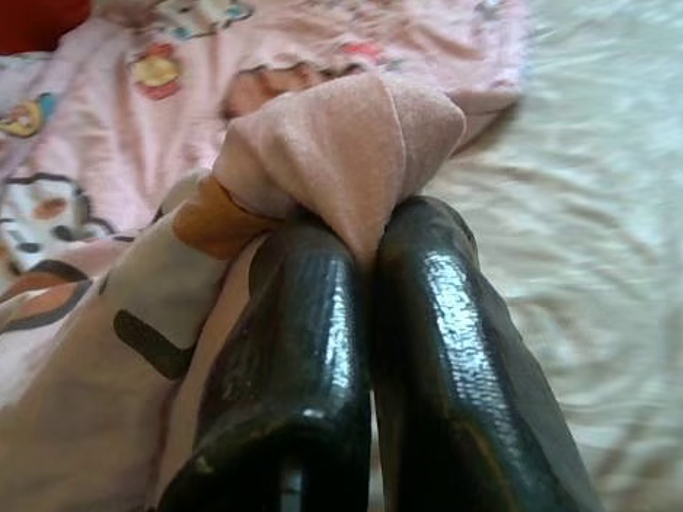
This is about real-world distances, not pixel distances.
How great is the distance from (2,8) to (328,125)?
91.7 cm

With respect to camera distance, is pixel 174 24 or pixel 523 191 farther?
pixel 174 24

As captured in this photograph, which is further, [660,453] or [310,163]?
[660,453]

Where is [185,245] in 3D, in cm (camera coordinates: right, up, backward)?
(-2.9, 0.2, -10.7)

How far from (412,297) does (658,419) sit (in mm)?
445

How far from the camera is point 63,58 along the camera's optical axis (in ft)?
2.53

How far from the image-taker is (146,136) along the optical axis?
2.234ft

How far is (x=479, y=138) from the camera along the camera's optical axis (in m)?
0.70

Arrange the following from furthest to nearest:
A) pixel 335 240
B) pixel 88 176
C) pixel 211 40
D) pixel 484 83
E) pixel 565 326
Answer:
pixel 211 40 → pixel 484 83 → pixel 88 176 → pixel 565 326 → pixel 335 240

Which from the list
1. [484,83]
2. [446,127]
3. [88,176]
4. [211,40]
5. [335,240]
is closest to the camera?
[335,240]

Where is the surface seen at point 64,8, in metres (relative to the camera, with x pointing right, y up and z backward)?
(-0.442, 0.396, -0.895)

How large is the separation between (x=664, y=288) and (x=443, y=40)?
1.617 feet

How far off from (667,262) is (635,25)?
21.31 inches

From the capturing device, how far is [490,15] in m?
0.90

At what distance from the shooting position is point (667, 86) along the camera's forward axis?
77.5 centimetres

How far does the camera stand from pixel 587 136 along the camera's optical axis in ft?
2.29

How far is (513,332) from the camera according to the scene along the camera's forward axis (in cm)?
6.8

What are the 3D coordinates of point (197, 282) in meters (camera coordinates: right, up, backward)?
(-0.028, -0.005, -0.111)

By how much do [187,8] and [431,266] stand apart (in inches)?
39.61

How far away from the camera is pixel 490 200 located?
613mm

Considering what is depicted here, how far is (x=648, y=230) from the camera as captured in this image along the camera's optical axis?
1.886 feet

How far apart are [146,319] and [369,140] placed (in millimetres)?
62

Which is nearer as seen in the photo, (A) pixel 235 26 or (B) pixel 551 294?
(B) pixel 551 294
